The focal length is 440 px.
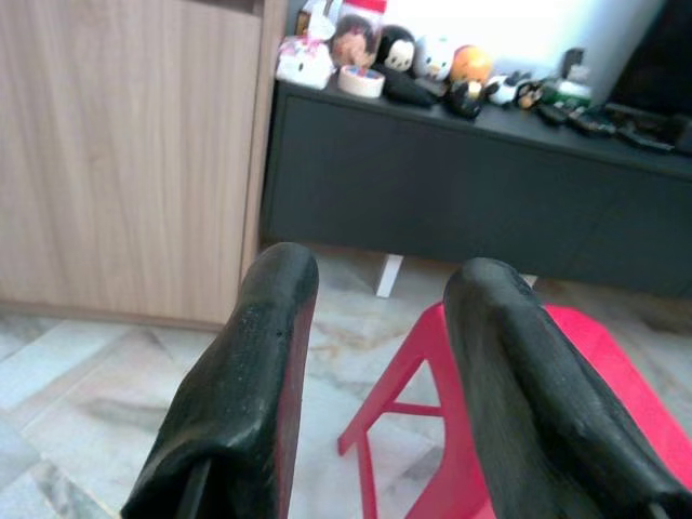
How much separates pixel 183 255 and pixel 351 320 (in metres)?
0.502

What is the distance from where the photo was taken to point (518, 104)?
1.130 metres

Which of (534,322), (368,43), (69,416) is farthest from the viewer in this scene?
(368,43)

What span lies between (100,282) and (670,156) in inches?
51.98

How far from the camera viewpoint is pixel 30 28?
1.932 ft

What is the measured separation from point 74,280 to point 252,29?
23.50 inches

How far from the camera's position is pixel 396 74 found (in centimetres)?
95.4

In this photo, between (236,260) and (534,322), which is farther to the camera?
(236,260)

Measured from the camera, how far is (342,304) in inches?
47.82

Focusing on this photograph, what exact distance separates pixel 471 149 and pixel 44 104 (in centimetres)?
75.6

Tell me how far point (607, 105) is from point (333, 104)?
0.789m

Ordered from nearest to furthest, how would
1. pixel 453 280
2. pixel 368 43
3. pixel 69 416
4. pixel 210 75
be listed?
pixel 453 280, pixel 210 75, pixel 69 416, pixel 368 43

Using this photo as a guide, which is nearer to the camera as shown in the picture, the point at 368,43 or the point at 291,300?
the point at 291,300

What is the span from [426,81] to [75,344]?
97.0cm

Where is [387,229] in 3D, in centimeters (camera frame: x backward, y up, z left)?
(-101.1, 6.2, -9.4)

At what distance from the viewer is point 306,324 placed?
0.092 metres

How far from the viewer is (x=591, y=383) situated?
6.2cm

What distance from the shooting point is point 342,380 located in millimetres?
1003

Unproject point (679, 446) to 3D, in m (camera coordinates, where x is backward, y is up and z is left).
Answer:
(-0.463, -0.203, -0.357)

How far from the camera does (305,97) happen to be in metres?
0.828

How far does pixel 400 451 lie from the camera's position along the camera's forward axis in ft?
2.911

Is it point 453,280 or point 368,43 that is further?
point 368,43

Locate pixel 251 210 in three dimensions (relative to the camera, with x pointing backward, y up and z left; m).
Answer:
(-0.775, 0.082, 0.169)
